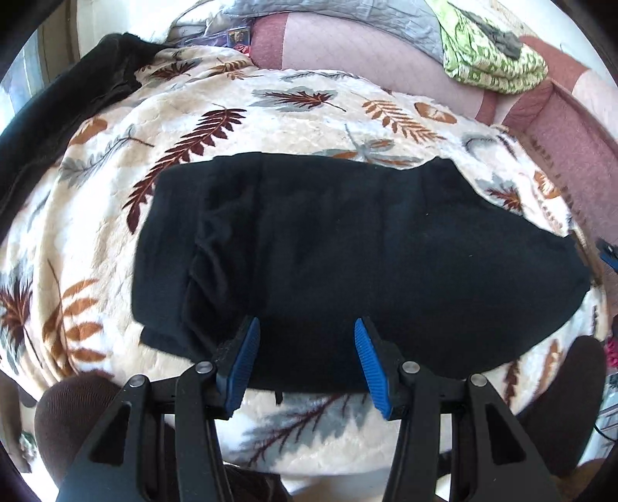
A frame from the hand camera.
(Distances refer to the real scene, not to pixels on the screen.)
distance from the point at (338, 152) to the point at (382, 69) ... 477mm.
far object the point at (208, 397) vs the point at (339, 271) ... The point at (339, 271).
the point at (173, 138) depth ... 224mm.
